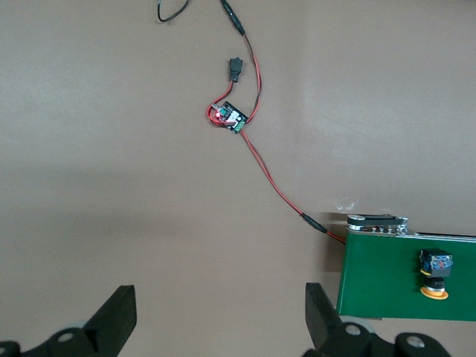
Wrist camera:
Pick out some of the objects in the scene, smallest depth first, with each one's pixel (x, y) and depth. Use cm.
black power connector: [234, 19]; 47.8 cm
black power connector: [235, 64]; 48.1 cm
small circuit board: [227, 113]; 49.3 cm
green box: [381, 277]; 49.4 cm
black power connector: [309, 219]; 53.7 cm

